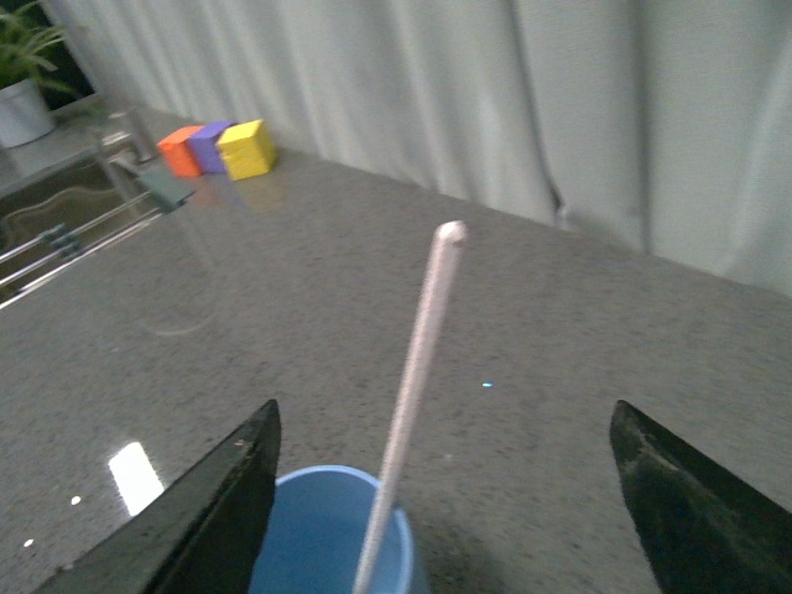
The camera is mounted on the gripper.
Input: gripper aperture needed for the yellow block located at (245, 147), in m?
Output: 0.074 m
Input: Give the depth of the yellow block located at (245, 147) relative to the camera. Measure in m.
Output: 0.695 m
